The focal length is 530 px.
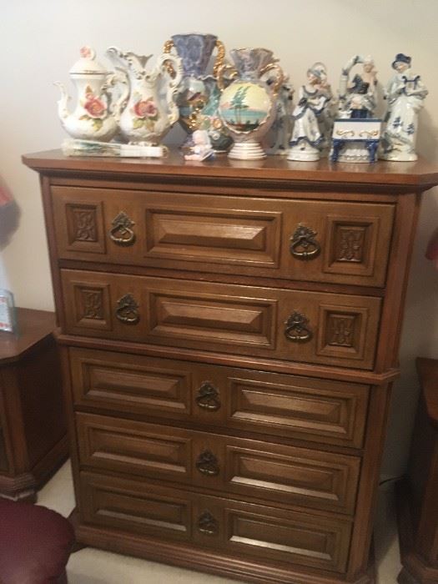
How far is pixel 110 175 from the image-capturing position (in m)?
1.26

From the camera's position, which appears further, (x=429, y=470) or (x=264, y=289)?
(x=429, y=470)

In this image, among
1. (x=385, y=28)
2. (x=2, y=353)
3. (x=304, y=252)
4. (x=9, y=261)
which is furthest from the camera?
(x=9, y=261)

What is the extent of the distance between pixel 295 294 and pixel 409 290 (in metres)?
0.63

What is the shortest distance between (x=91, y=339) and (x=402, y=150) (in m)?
0.95

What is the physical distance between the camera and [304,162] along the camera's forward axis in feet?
4.26

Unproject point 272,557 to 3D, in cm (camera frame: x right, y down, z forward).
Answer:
(16, 78, 155)

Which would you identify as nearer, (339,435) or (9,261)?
(339,435)

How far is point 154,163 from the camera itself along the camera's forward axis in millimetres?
1239

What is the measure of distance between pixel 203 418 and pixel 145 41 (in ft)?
3.78

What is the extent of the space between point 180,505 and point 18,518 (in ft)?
2.04

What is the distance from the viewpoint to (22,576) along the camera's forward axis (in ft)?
3.07

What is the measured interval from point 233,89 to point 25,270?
1182 millimetres

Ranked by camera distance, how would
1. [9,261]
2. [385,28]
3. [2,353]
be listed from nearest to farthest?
[385,28], [2,353], [9,261]

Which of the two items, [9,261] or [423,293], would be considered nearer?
[423,293]

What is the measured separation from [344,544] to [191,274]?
0.88m

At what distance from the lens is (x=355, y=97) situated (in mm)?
1311

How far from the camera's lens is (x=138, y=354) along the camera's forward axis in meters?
1.42

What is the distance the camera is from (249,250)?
1247mm

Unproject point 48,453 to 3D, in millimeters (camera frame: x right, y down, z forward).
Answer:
(-646, 613, 2002)

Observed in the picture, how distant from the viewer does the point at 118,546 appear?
5.47 ft

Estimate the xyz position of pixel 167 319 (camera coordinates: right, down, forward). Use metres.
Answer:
(-0.13, 0.07, 1.37)

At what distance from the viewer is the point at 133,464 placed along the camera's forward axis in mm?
1562
